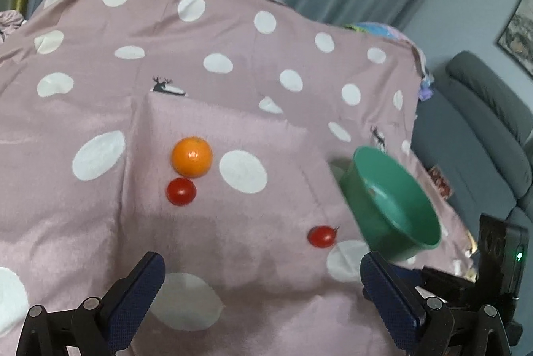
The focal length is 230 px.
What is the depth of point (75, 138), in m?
0.206
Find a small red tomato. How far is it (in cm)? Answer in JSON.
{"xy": [180, 190], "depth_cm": 22.3}
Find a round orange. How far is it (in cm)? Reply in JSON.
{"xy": [190, 156], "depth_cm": 24.2}
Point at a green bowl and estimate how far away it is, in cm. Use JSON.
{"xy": [406, 212], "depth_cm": 40.0}
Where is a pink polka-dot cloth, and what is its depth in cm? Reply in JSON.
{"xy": [260, 324], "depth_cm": 16.2}
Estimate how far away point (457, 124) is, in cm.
72.0
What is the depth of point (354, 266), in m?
0.256
